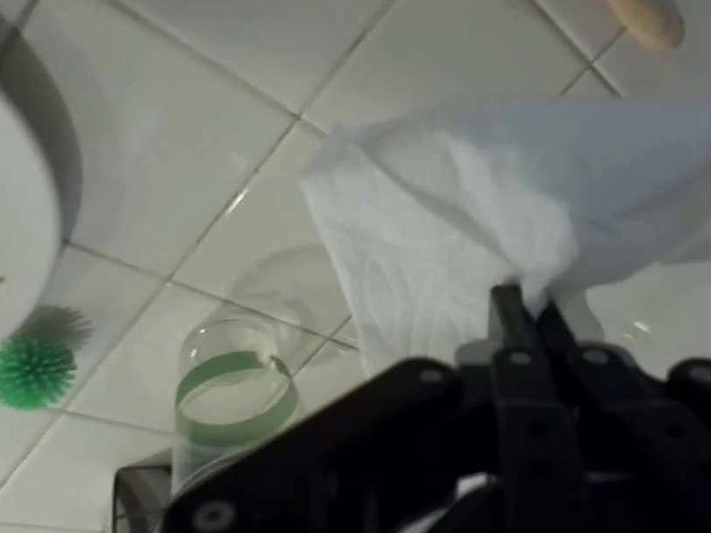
Operator: Tell me how far it is between the green ball near (31,371) and the spot at (385,202).
Robot: Around 23.3 cm.
Operator: How far into the scene is the green ball near (31,371), counting from the camera?
Robot: 32.8 cm or so.
Operator: Not the pixel distance, the real one: how far is the spot at (178,223) from the spot at (643,421)?
Robot: Best guess: 26.7 cm.
Operator: How far back from the lens is the spot at (487,292)?
Robot: I'd say 17.0 cm.
Operator: Give the depth of the spot at (178,223) relative to the camera.
Robot: I'd estimate 32.5 cm.
Operator: How far is the spot at (385,202) from me, looking through this camera?
Robot: I'd say 17.9 cm.
